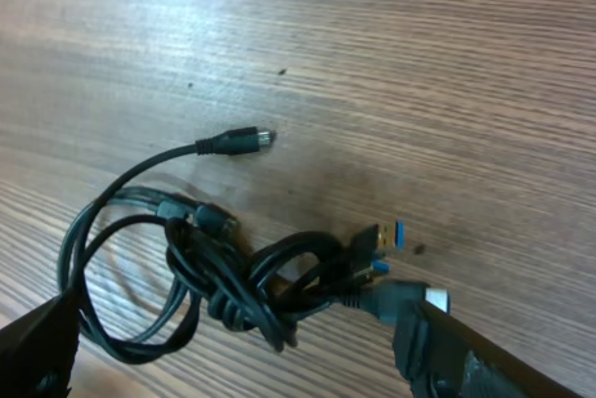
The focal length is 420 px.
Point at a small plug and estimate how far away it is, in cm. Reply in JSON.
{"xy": [242, 141], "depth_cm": 25.9}
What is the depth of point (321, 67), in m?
0.239
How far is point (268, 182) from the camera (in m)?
0.259
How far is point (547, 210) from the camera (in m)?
0.202
